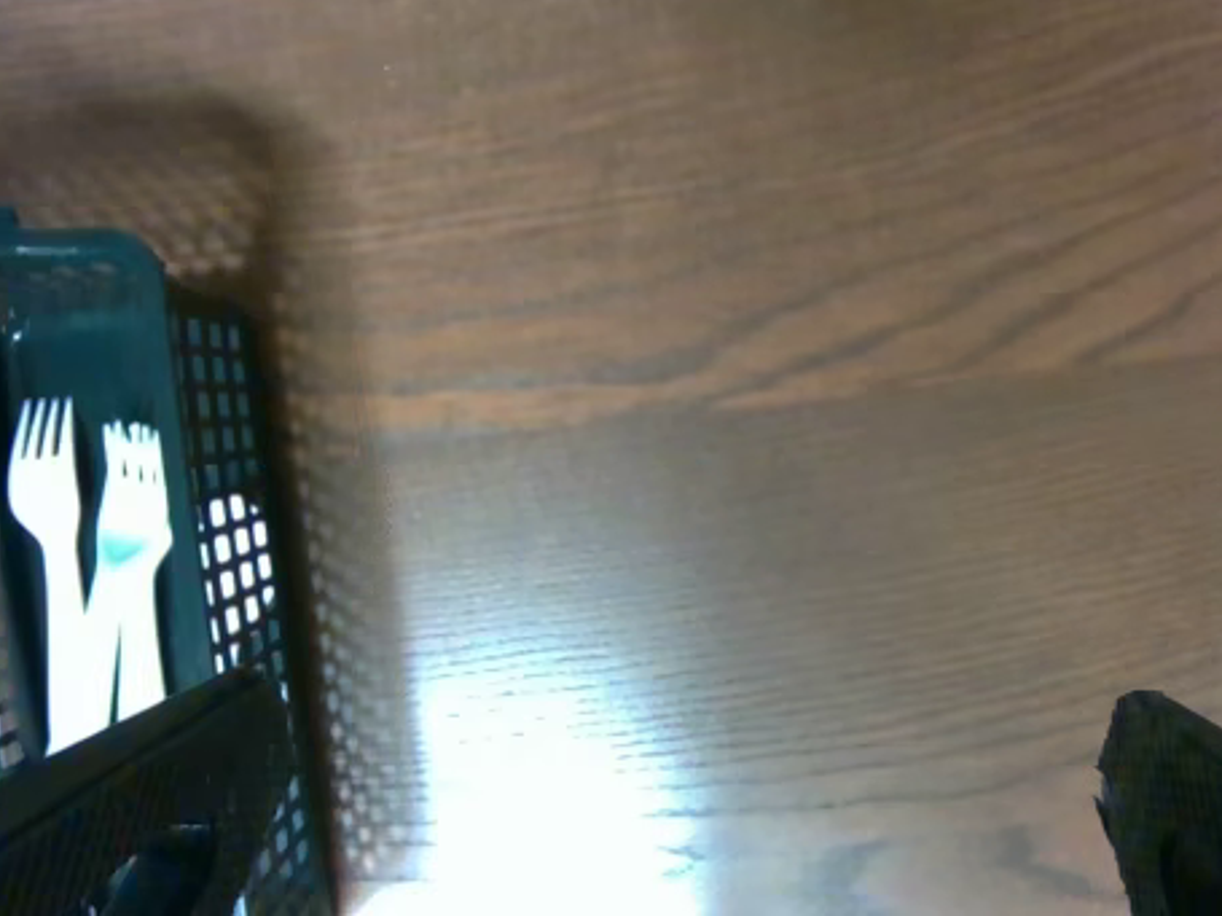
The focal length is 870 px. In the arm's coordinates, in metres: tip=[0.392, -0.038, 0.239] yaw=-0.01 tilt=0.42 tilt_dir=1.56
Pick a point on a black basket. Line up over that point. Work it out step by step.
Black basket: pixel (1, 315)
Where the gripper would land: (690, 510)
Error right in the image ≈ -0.258 m
Error up in the image ≈ 0.073 m
Image right, in the arm's axes = (cos(yaw), sin(yaw)) = (cos(-0.01), sin(-0.01)) = (1.000, -0.010)
Image up, in the arm's axes = (-sin(yaw), cos(yaw)) = (0.010, 1.000)
Move = error right × image right + error up × image up = -0.258 × (1.000, -0.010) + 0.073 × (0.010, 1.000) = (-0.257, 0.076) m
New position = tip + move = (0.392, -0.038) + (-0.257, 0.076) = (0.135, 0.038) m
Length of the move = √((-0.257)² + 0.076²) = 0.268 m
Lined up to begin with (within 0.02 m)? 0.268 ≥ 0.02, so no
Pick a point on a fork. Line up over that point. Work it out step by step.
Fork: pixel (41, 458)
Where the gripper would land: (690, 510)
Error right in the image ≈ -0.251 m
Error up in the image ≈ 0.019 m
Image right, in the arm's axes = (cos(yaw), sin(yaw)) = (cos(-0.01), sin(-0.01)) = (1.000, -0.010)
Image up, in the arm's axes = (-sin(yaw), cos(yaw)) = (0.010, 1.000)
Move = error right × image right + error up × image up = -0.251 × (1.000, -0.010) + 0.019 × (0.010, 1.000) = (-0.251, 0.022) m
New position = tip + move = (0.392, -0.038) + (-0.251, 0.022) = (0.141, -0.016) m
Length of the move = √((-0.251)² + 0.022²) = 0.252 m
Lined up to begin with (within 0.02 m)? 0.252 ≥ 0.02, so no
